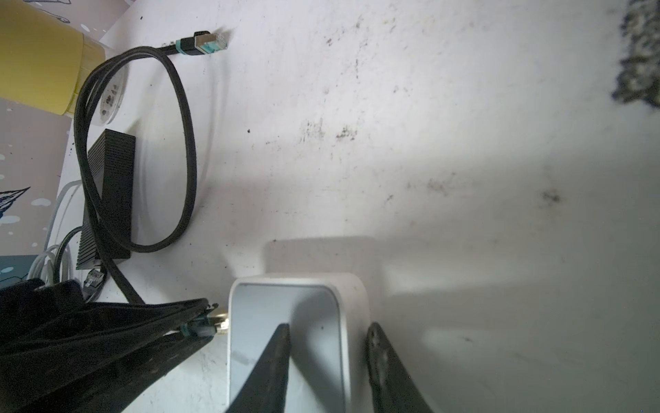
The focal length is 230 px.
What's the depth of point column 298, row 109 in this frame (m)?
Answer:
0.139 meters
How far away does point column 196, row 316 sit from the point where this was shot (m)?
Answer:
0.136 meters
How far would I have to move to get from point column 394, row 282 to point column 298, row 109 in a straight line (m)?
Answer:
0.104 meters
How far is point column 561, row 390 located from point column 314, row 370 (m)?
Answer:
0.078 meters
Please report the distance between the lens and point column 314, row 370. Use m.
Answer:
0.088 meters
